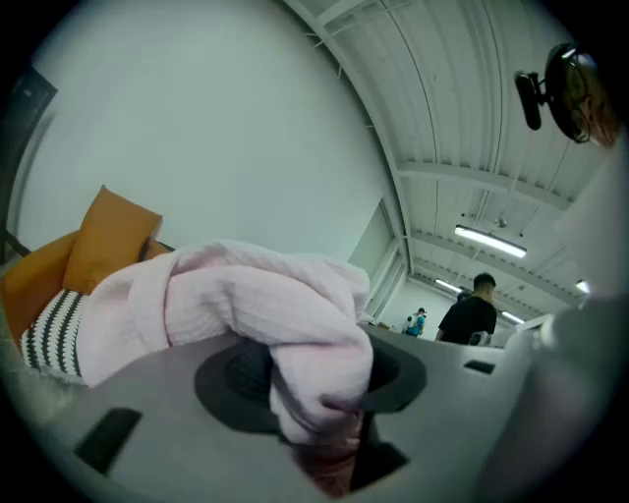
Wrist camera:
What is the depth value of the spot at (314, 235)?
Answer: 58.1 in
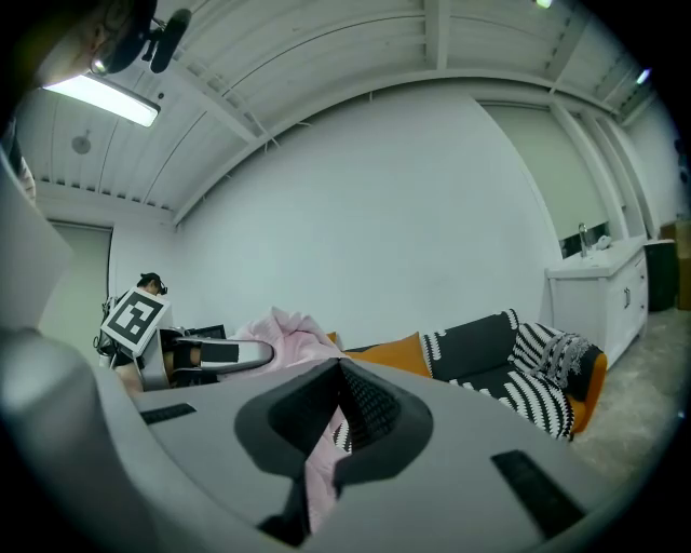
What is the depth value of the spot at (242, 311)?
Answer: 55.6 in
